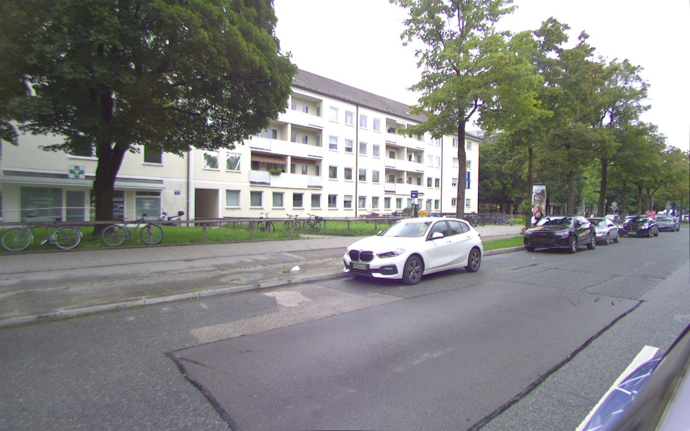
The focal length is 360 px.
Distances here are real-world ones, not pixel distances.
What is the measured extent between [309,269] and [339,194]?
1133 inches

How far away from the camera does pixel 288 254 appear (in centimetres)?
1105

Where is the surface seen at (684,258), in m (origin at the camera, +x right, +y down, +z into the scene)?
(11.77, 1.54, 12.19)

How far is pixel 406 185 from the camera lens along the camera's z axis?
44996 millimetres

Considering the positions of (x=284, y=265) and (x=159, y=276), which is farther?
(x=284, y=265)

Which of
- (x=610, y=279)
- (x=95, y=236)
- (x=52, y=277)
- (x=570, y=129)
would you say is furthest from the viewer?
(x=570, y=129)

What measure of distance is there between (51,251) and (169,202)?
1684cm

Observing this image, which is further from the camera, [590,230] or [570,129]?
[570,129]

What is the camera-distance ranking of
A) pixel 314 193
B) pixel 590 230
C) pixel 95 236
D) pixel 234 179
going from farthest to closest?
pixel 314 193, pixel 234 179, pixel 590 230, pixel 95 236

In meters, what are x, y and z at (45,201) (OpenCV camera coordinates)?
(-17.84, -0.60, 21.58)

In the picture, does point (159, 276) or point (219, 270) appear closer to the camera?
point (159, 276)

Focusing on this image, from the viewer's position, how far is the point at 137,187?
2419 cm

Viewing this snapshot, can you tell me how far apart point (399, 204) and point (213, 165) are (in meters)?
24.4

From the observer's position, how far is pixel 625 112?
24995mm

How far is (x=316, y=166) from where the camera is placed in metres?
36.9

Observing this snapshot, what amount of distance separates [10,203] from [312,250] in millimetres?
19984

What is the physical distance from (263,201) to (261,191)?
819 millimetres

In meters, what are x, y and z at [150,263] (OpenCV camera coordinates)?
(-4.84, 1.26, 9.08)

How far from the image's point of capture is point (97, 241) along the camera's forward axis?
11283 mm

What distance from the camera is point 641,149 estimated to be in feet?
80.4

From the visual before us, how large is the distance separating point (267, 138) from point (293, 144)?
278 centimetres

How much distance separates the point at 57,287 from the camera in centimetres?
664

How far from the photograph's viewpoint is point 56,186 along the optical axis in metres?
21.9
